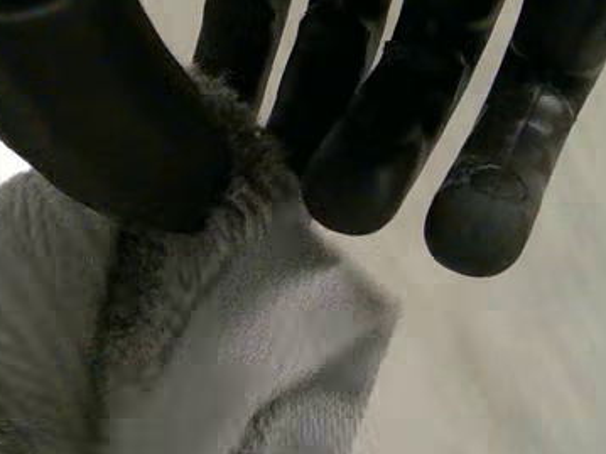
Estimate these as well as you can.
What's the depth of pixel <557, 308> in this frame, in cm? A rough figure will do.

Around 54cm.

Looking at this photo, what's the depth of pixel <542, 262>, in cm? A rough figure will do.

Somewhere near 54cm.

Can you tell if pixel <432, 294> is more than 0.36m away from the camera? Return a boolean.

true

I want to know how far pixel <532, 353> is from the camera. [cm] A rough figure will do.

Close to 55cm.

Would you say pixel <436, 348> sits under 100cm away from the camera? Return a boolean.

true

